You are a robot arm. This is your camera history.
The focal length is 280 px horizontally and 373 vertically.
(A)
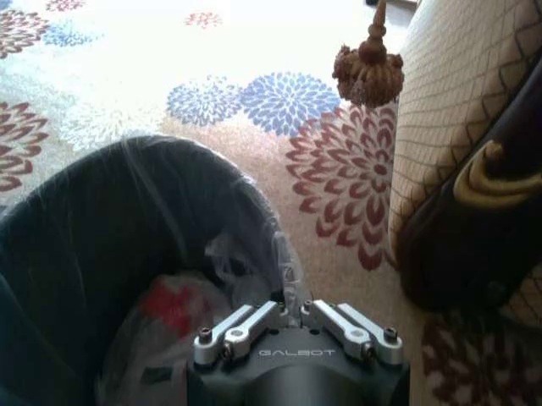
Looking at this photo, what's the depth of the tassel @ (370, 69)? 0.343 m from the camera.
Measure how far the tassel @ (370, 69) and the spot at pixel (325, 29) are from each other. 1.246 m
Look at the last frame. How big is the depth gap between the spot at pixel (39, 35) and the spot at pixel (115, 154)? Around 1.077 m, I think.
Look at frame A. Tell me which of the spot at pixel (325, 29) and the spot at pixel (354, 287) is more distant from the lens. The spot at pixel (325, 29), by depth.
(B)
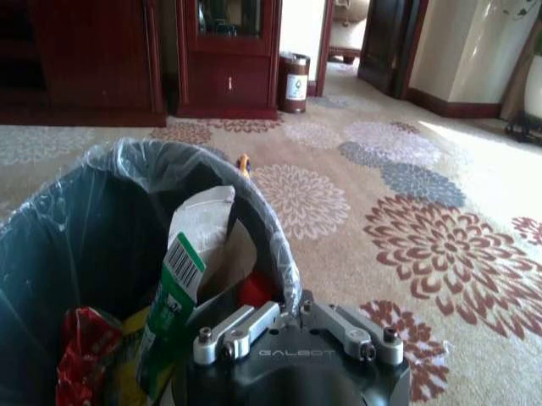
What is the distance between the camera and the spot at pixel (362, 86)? The camera is 2.870 m from the spot at pixel (362, 86).
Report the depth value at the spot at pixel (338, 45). 3.731 m.
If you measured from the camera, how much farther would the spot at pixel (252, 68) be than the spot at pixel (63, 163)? Just about 0.557 m.
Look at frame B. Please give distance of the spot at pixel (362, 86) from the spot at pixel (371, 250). Around 2.338 m.
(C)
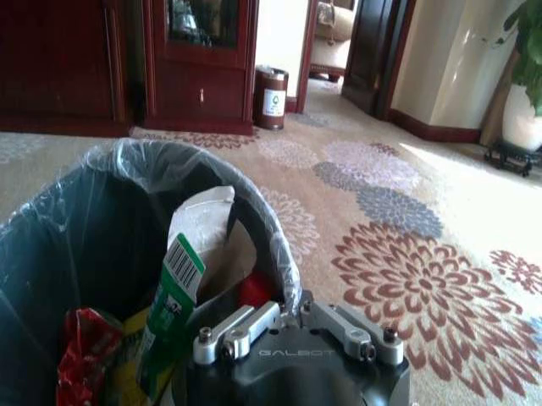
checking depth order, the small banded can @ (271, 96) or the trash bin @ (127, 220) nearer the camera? The trash bin sits closer.
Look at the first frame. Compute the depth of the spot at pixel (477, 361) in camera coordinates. The camera is 0.517 m from the spot at pixel (477, 361).
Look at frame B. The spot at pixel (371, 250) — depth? Estimated at 0.872 m.
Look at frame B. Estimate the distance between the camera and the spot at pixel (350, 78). It's about 3.081 m away.
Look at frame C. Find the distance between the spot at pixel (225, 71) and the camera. Approximately 1.504 m.
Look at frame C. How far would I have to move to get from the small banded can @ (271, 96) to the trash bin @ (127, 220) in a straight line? It's about 1.567 m.
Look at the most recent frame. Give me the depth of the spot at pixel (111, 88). I'd estimate 1.261 m.
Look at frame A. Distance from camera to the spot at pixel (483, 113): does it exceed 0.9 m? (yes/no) no
